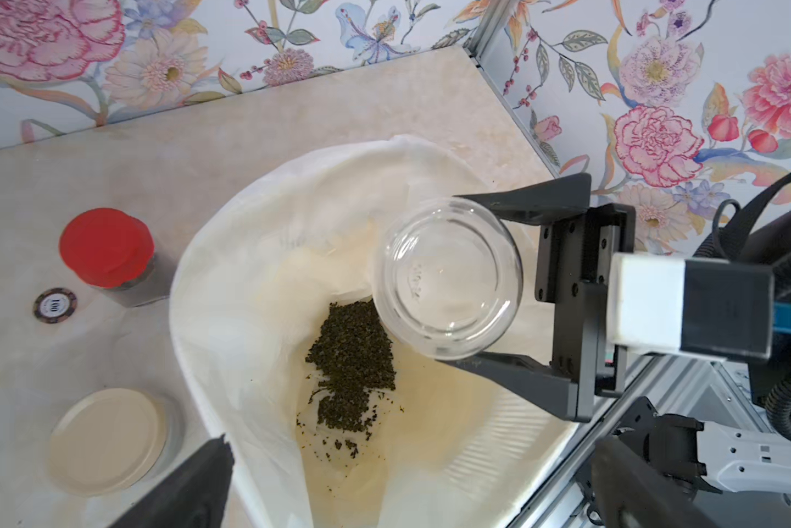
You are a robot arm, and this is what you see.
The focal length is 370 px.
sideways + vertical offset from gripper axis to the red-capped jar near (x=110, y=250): 11.5 inches left, 2.8 inches down
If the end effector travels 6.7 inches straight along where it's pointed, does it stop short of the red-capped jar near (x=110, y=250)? Yep
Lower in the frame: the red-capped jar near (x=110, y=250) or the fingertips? The fingertips
